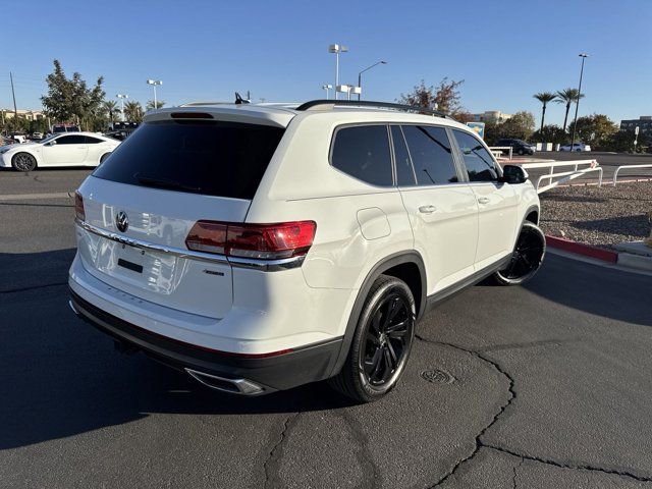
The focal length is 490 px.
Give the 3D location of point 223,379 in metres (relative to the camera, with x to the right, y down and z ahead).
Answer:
(-0.50, 0.66, 2.39)

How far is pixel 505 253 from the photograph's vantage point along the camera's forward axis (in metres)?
4.90

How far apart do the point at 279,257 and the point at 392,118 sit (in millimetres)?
1566

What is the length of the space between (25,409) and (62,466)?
68cm

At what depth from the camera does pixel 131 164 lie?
2947 mm

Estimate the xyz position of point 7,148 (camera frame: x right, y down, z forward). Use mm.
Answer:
(-11098, -3356, 17031)

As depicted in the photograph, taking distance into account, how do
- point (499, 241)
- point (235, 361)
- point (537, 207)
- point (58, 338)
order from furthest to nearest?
1. point (537, 207)
2. point (499, 241)
3. point (58, 338)
4. point (235, 361)

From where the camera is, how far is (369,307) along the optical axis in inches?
112

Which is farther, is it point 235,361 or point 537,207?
point 537,207

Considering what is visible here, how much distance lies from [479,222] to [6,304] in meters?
4.38

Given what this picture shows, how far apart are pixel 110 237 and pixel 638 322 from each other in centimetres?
470

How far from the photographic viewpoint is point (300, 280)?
94.1 inches

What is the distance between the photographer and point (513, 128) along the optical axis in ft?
236

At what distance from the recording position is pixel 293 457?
264 cm

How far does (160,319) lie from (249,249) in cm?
66

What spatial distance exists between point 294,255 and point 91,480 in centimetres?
153

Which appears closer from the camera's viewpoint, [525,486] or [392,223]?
[525,486]

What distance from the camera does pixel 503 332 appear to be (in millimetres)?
4359

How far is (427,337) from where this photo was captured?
4.19 meters

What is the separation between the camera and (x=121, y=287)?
2801 mm

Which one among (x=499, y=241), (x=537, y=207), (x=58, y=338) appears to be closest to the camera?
(x=58, y=338)

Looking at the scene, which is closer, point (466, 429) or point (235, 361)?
point (235, 361)

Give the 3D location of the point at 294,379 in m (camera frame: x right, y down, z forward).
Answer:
(-0.16, 0.70, 2.54)
